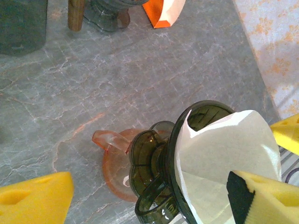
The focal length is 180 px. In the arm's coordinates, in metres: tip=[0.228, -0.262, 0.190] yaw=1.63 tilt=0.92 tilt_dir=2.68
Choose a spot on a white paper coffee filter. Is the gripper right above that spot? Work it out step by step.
White paper coffee filter: pixel (224, 149)
Going straight down, the gripper lands at: (76, 175)
Offset right in the picture ≈ 0.068 m
Offset up in the picture ≈ 0.019 m
Picture right, in the arm's axes = (cos(yaw), sin(yaw)) = (cos(1.63), sin(1.63)) = (-0.059, 0.998)
Picture up, in the arm's axes = (-sin(yaw), cos(yaw)) = (-0.998, -0.059)
Move = offset right × picture right + offset up × picture up = 0.068 × (-0.059, 0.998) + 0.019 × (-0.998, -0.059) = (-0.023, 0.067) m
New position = tip + move = (0.228, -0.262) + (-0.023, 0.067) = (0.205, -0.195) m
Length of the move = √((-0.023)² + 0.067²) = 0.071 m
Lined up (within 0.02 m)? 0.071 ≥ 0.02, so no
